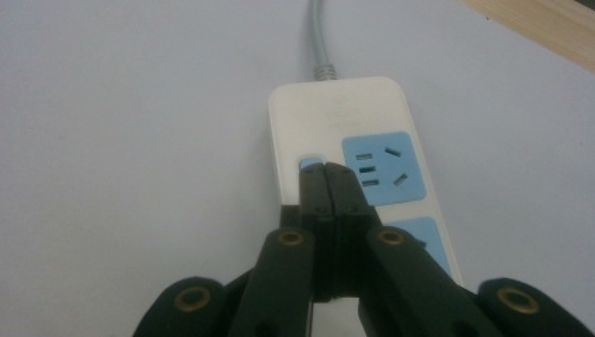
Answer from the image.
(1) How much is the distance from the white power strip at (337,111) to point (279,134)? (Unit: m)
Solution: Best guess: 0.031 m.
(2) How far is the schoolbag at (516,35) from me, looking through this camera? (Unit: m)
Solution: The camera can't see the schoolbag from here.
